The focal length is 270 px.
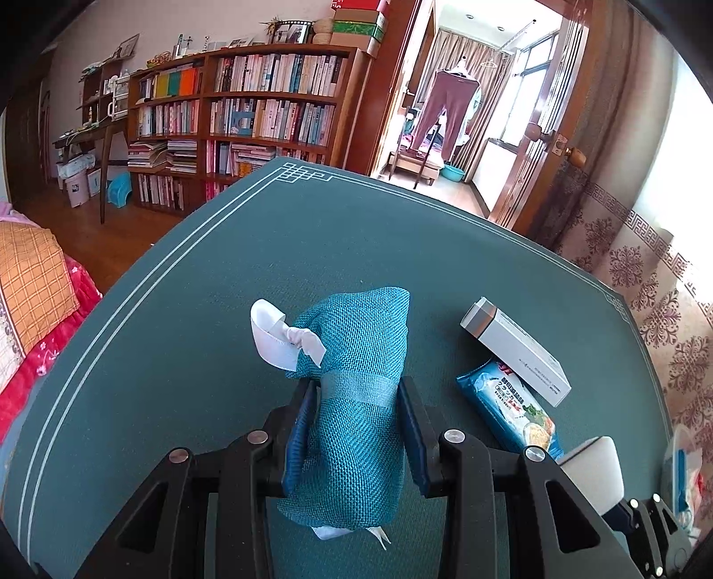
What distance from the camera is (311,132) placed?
105.9 centimetres

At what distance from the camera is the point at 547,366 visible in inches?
6.20

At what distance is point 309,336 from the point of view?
111mm

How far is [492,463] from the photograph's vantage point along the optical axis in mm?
69

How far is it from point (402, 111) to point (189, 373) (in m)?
3.04

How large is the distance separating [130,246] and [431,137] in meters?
2.82

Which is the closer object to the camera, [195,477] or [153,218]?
[195,477]

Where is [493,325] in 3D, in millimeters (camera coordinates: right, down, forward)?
(94, 9, 175)

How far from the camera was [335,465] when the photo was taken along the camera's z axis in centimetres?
8.1

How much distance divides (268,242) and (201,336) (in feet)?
0.39

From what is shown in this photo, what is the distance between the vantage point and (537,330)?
0.818 ft

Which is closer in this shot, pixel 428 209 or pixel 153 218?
pixel 428 209

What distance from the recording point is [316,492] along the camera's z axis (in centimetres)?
7.8

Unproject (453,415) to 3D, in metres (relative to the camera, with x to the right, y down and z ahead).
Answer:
(0.064, 0.069, 0.168)

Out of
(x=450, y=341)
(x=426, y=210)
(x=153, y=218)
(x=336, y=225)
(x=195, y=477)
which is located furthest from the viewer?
(x=153, y=218)

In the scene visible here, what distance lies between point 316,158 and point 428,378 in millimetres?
1247

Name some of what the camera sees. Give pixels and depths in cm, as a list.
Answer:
- green desk (178, 312): 17.2 cm
- teal fabric pouch (357, 379): 10.2 cm

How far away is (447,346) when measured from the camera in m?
0.21
